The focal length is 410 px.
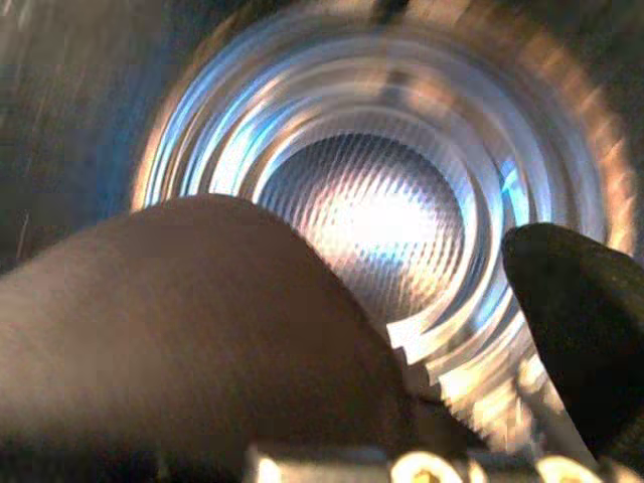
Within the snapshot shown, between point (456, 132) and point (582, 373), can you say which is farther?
point (456, 132)

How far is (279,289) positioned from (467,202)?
0.482 metres

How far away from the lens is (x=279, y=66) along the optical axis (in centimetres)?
52.1

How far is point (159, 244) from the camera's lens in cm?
7.6

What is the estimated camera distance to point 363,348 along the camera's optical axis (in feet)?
0.271

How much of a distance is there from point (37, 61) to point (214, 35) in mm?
193

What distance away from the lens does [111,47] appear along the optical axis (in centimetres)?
40.6

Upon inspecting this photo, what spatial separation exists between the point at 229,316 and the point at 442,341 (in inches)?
18.90

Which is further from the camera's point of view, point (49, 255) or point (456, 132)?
point (456, 132)

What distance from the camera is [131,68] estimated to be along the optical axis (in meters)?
0.441

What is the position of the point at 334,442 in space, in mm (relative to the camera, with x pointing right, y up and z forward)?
(2, -32, 63)

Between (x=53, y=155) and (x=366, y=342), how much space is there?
0.462 m

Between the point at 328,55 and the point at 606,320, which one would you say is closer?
the point at 606,320

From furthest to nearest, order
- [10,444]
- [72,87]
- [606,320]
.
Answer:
[72,87]
[606,320]
[10,444]

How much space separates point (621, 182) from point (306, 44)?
39.5 centimetres

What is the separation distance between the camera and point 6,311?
0.180 ft

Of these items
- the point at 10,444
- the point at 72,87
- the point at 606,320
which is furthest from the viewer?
the point at 72,87

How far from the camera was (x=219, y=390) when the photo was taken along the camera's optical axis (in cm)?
6.1

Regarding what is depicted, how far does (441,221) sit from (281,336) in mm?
480

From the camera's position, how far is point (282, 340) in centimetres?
7.1

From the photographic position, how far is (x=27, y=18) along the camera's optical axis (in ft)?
1.113

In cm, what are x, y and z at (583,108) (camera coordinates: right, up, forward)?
(28.8, 14.1, 44.8)

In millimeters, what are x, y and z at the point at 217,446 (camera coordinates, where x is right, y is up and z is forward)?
(-15, -29, 56)
